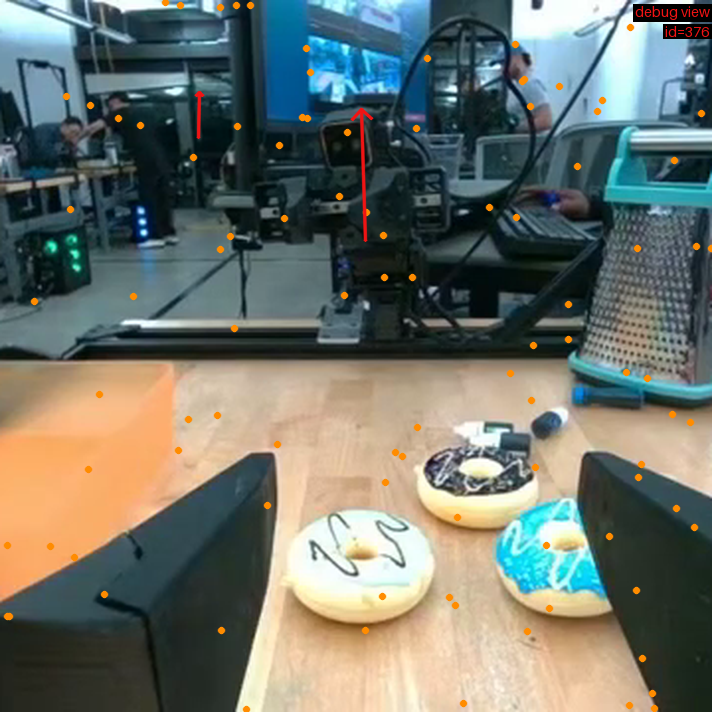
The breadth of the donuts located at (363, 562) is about 81 mm.
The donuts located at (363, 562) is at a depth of 350 mm.
